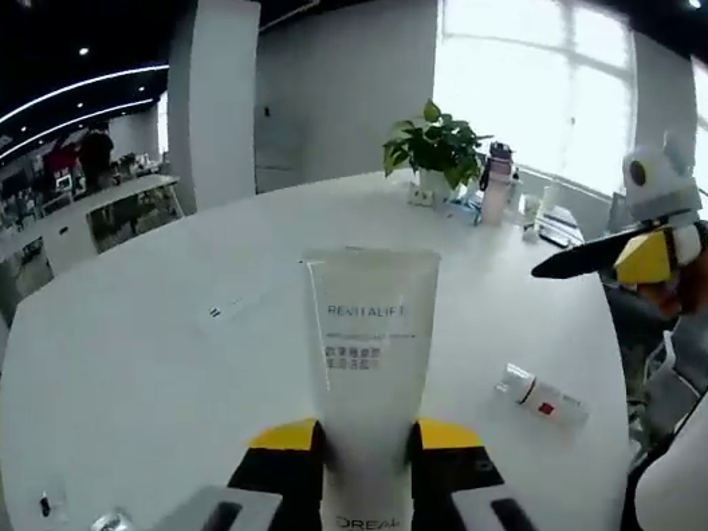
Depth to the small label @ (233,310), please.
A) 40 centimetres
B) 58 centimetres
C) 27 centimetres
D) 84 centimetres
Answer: A)
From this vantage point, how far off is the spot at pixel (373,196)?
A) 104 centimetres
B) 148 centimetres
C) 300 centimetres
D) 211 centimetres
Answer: A)
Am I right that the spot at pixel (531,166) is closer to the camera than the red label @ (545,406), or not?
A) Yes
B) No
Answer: B)
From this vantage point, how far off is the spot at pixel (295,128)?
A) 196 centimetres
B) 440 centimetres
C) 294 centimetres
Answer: C)
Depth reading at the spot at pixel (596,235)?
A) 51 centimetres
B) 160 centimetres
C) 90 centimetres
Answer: B)
